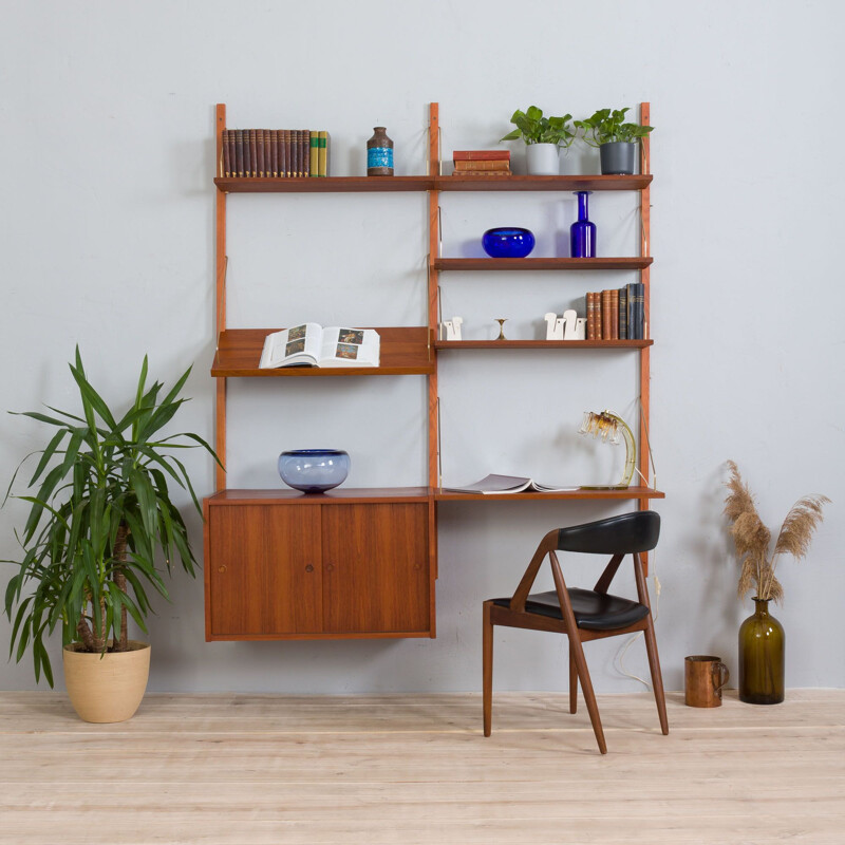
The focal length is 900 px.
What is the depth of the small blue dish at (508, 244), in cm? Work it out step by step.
Opposite edges: (481, 242), (535, 242)
Physical span ≈ 21.1 cm
Span in pixels = 535 - 481 = 54 px
Distance = focal length · physical span / span in pixels = 900 · 21.1 / 54 = 351.7 cm
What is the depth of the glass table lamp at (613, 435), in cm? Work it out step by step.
Opposite edges: (607, 410), (607, 489)
Physical span ≈ 31.1 cm
Span in pixels = 489 - 410 = 79 px
Distance = focal length · physical span / span in pixels = 900 · 31.1 / 79 = 354.3 cm
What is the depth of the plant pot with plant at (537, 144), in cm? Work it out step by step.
Opposite edges: (501, 139), (574, 139)
Physical span ≈ 28.6 cm
Span in pixels = 574 - 501 = 73 px
Distance = focal length · physical span / span in pixels = 900 · 28.6 / 73 = 352.6 cm
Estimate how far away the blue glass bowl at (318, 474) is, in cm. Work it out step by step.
Opposite edges: (278, 470), (349, 470)
Physical span ≈ 27.0 cm
Span in pixels = 349 - 278 = 71 px
Distance = focal length · physical span / span in pixels = 900 · 27.0 / 71 = 342.3 cm
